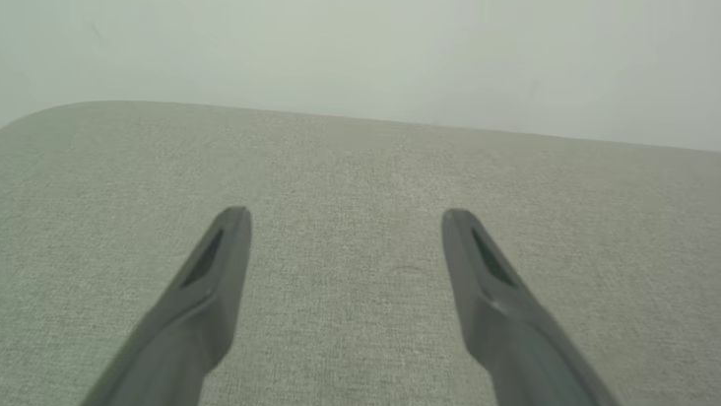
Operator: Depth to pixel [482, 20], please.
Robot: 61.0cm
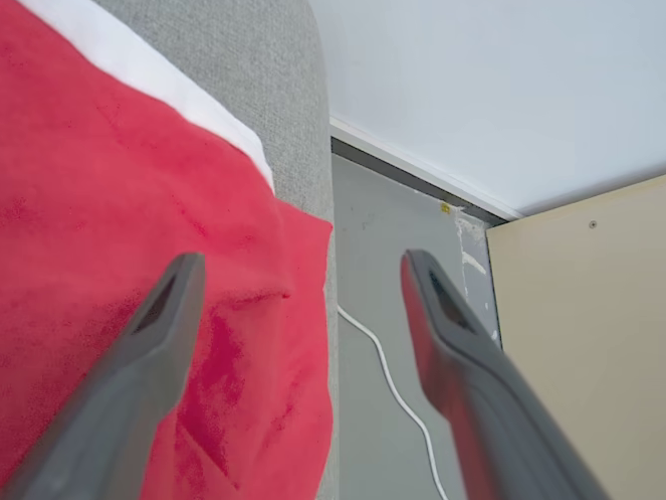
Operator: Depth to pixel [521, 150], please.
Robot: 76.9cm
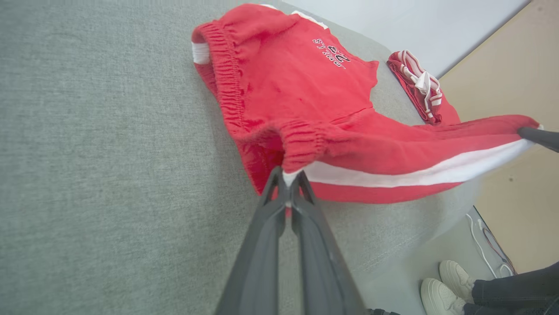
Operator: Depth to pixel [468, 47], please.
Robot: 105.5cm
